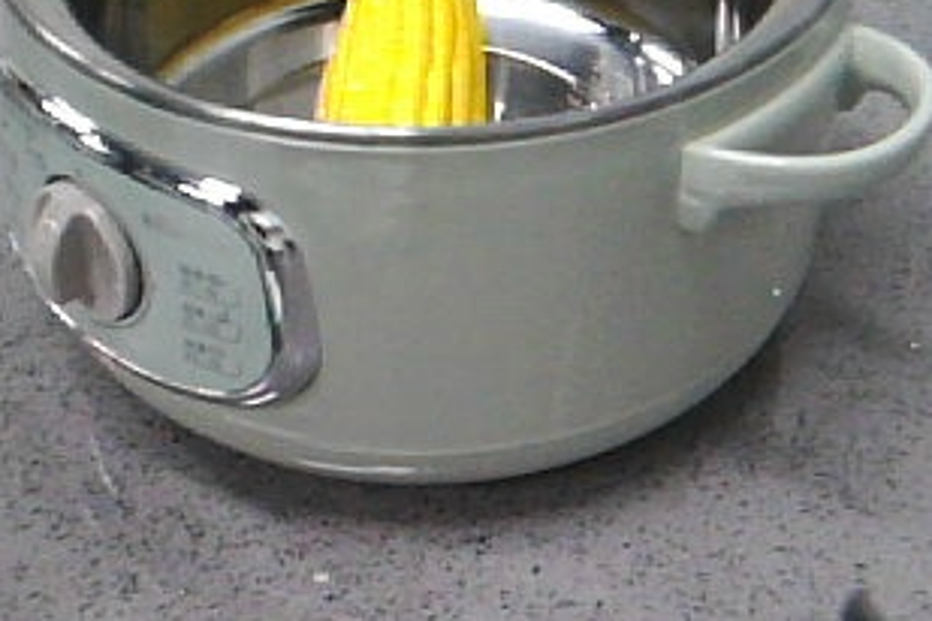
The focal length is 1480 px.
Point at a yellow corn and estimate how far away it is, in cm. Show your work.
Pixel: (411, 58)
Edge pixels: (342, 22), (481, 22)
Size in the image = 481 - 342 = 139 px
Actual size: about 4.3 cm
Distance = focal length * actual size / size in the image = 1480 * 4.3 / 139 = 45.8 cm
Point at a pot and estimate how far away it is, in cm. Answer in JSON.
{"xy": [456, 302], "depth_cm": 35.8}
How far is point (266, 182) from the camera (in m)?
0.341
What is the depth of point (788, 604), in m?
0.400
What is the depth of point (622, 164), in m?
0.342
